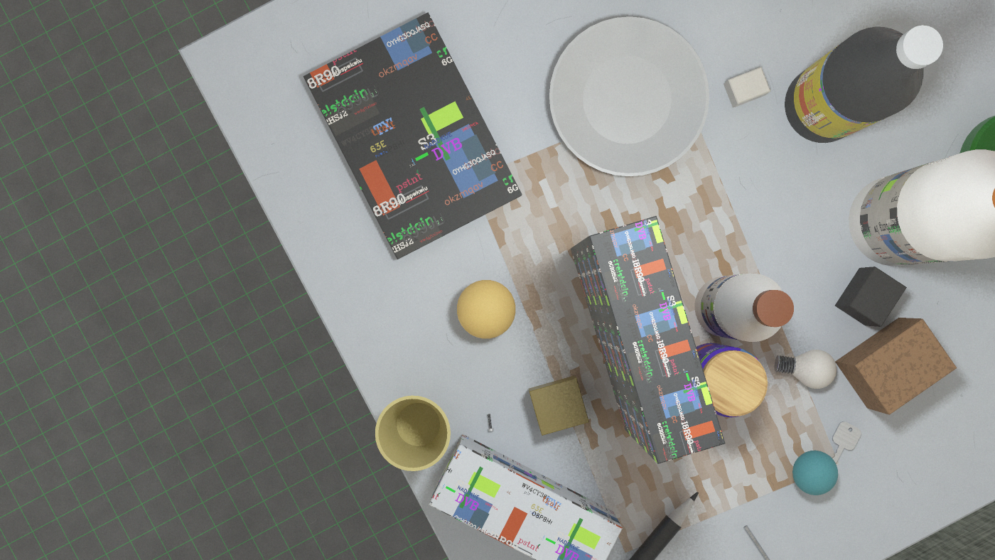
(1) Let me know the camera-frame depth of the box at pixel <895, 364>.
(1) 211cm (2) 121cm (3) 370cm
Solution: 2
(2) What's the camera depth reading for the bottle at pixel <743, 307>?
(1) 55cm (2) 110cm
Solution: 2
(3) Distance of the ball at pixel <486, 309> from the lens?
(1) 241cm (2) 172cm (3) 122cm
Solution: 3
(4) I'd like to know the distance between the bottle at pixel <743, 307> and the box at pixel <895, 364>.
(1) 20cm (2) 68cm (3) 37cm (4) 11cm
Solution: 1
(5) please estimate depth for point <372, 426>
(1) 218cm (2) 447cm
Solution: 1
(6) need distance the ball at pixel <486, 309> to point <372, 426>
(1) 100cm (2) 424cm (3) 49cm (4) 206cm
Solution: 1
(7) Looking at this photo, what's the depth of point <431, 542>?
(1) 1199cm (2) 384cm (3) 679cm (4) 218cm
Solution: 4
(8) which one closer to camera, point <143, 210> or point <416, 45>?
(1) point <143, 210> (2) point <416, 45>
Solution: 2
